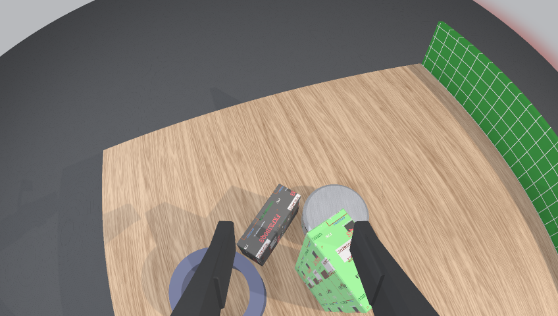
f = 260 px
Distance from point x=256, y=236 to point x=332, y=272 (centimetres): 12.8 centimeters
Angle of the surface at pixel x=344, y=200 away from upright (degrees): 90 deg
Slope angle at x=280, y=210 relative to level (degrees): 0 deg
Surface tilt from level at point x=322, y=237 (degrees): 0 deg
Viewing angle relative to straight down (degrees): 33 deg
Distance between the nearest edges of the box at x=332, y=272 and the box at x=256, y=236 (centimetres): 3.5 centimeters
